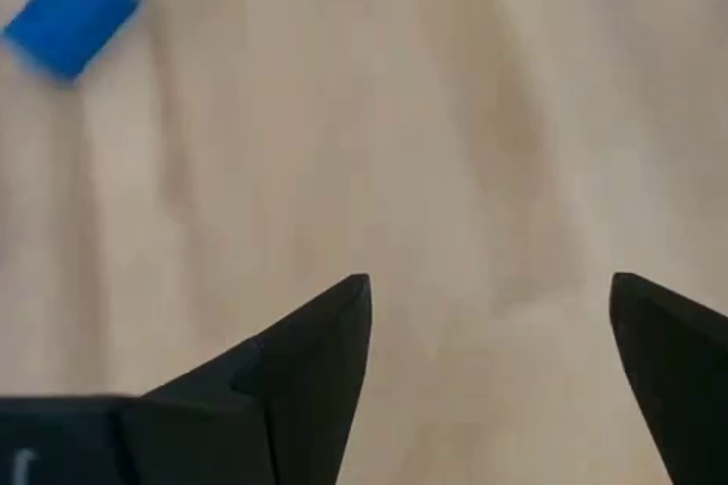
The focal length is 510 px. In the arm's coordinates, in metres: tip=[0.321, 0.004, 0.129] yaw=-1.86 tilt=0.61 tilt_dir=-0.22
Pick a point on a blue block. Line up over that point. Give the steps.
Blue block: at (86, 2)
Where the gripper would land: (477, 316)
Offset right in the image ≈ -0.199 m
Offset up in the image ≈ 0.156 m
Image right, in the arm's axes = (cos(yaw), sin(yaw)) = (cos(-1.86), sin(-1.86)) = (-0.285, -0.958)
Image up, in the arm's axes = (-sin(yaw), cos(yaw)) = (0.958, -0.285)
Move = offset right × image right + offset up × image up = -0.199 × (-0.285, -0.958) + 0.156 × (0.958, -0.285) = (0.206, 0.146) m
Target = tip + move = (0.321, 0.004) + (0.206, 0.146) = (0.527, 0.150) m
Distance to move = √(0.206² + 0.146²) = 0.252 m
Lined up already (within 0.02 m)? 0.252 ≥ 0.02, so no
